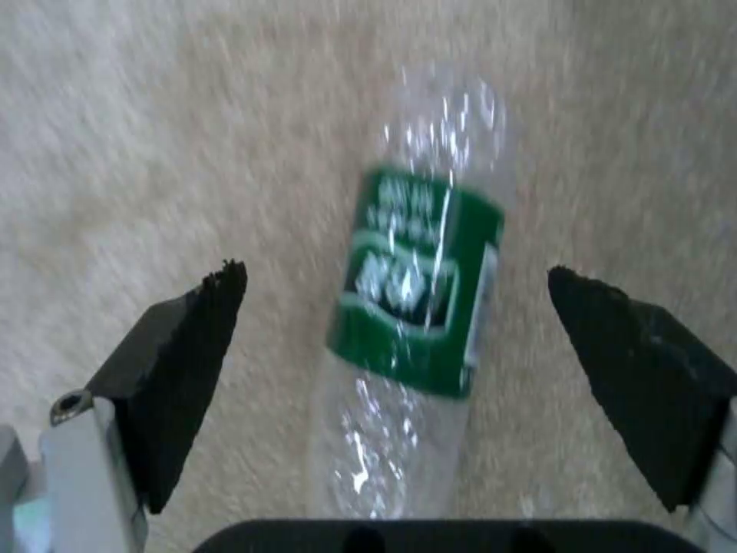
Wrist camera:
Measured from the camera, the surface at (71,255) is 196 millimetres away.
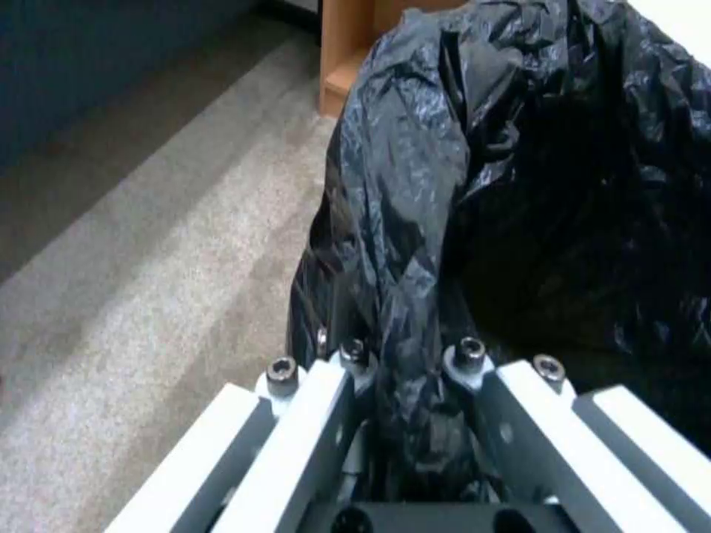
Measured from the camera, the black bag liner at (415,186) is 112 millimetres away.
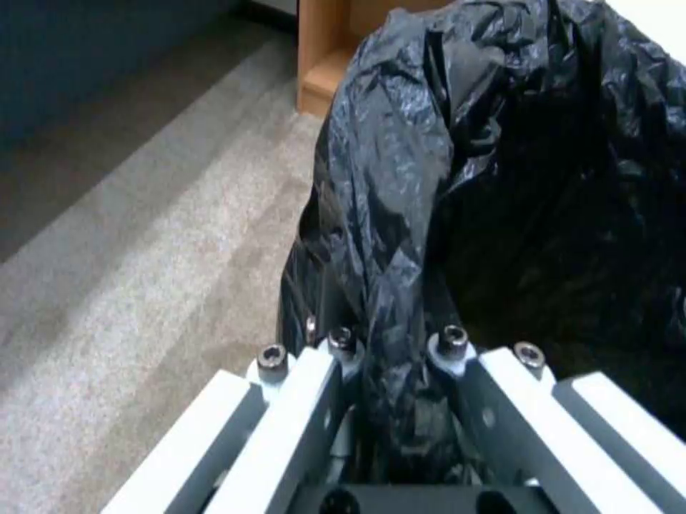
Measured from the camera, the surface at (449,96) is 139 millimetres away.
